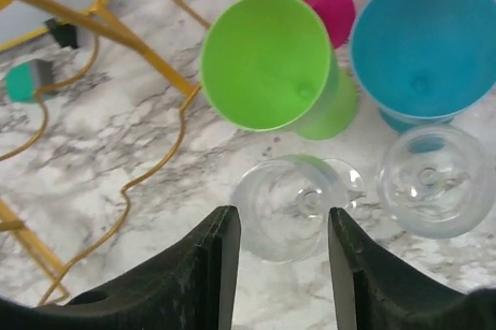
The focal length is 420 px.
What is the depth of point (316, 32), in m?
0.26
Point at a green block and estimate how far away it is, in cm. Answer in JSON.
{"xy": [30, 75], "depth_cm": 47.3}
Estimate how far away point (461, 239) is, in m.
0.38
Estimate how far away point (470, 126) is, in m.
0.38
